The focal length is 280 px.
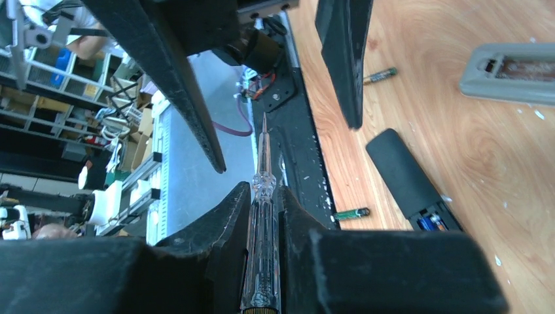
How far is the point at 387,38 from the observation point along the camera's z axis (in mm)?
353

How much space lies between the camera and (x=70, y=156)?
432.0 cm

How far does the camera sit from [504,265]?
0.22 metres

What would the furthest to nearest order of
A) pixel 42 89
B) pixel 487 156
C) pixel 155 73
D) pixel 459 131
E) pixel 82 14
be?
pixel 42 89, pixel 82 14, pixel 459 131, pixel 487 156, pixel 155 73

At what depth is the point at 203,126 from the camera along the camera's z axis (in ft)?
0.47

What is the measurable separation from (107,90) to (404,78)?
4052mm

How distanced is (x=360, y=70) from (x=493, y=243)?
202 mm

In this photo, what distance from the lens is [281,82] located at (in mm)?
473

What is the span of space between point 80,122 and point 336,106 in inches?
199.06

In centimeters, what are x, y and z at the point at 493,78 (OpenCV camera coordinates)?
(19.0, -6.7, 24.2)

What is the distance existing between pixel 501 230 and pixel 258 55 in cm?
38.7

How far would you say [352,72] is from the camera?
14.3cm

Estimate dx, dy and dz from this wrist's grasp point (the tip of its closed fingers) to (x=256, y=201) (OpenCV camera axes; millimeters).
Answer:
(-3, 3, -17)

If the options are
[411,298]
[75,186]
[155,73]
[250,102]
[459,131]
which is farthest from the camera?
[75,186]

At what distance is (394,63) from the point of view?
338mm

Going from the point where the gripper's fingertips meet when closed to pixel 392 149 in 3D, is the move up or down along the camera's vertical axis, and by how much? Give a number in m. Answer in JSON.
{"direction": "up", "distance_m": 0.024}

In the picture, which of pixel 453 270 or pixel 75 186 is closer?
pixel 453 270

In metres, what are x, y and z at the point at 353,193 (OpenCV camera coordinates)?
(0.095, 0.045, 0.337)

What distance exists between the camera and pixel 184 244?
0.227 ft

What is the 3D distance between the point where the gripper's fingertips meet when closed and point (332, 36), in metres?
0.09

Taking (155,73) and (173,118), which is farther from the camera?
(173,118)

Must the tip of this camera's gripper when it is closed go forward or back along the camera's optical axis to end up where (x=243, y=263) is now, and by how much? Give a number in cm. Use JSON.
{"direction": "back", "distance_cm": 4.9}

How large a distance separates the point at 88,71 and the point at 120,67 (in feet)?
2.93

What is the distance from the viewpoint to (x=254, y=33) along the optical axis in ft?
1.49

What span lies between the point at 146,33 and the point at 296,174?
0.32 meters

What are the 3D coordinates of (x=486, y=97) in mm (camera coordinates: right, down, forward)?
(190, -52, 249)

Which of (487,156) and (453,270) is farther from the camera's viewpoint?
(487,156)
